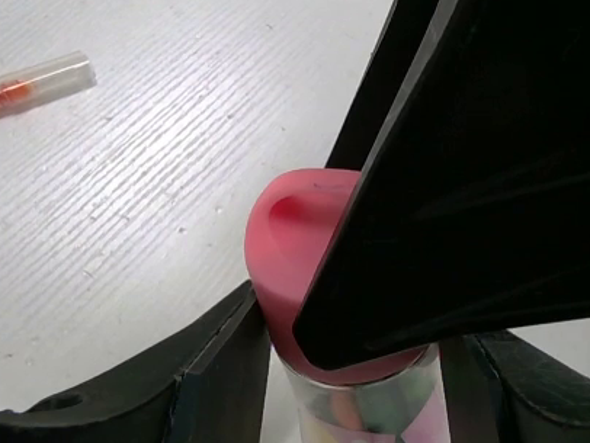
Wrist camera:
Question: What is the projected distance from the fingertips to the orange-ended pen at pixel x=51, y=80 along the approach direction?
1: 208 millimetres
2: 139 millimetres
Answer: 2

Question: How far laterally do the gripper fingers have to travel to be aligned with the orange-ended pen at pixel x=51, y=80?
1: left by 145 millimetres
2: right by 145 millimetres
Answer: 1

